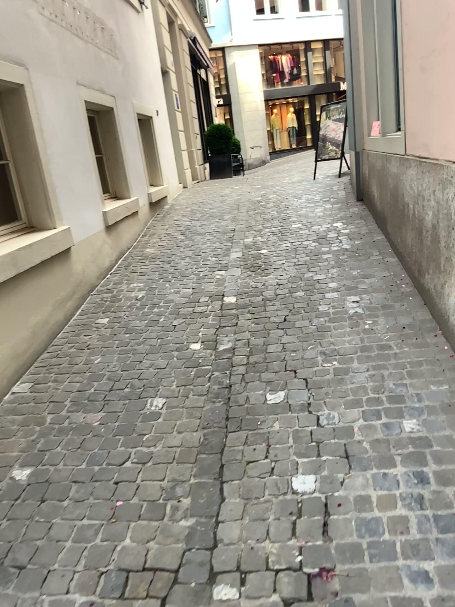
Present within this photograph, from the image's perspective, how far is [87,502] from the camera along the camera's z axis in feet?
6.75

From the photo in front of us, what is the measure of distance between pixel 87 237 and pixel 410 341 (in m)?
3.01

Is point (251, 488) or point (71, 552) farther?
point (251, 488)

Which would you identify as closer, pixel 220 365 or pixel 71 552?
pixel 71 552

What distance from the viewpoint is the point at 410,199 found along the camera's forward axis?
11.0ft

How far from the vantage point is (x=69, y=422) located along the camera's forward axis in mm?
2615

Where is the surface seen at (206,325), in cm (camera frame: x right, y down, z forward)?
(-14, 20, 356)

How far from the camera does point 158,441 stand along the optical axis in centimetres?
240

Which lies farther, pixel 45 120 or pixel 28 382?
pixel 45 120

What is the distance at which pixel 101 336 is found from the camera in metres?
3.56

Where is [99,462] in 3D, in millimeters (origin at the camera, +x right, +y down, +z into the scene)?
(-578, 753, 2289)

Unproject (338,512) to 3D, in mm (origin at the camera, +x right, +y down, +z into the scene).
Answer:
(408, 781, 1825)

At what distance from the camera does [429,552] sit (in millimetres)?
1608

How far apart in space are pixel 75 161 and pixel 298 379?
2.97 metres

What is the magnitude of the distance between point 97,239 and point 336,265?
2256 millimetres

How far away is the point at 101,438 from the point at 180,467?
0.48m

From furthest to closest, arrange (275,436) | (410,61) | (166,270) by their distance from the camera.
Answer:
1. (166,270)
2. (410,61)
3. (275,436)

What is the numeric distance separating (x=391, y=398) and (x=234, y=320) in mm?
1418

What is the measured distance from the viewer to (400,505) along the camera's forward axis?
1801 millimetres

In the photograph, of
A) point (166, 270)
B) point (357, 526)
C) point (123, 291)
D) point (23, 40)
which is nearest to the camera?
point (357, 526)

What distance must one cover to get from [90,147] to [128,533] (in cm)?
398

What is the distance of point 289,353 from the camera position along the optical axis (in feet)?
9.84

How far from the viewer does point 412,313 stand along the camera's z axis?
3.19 metres
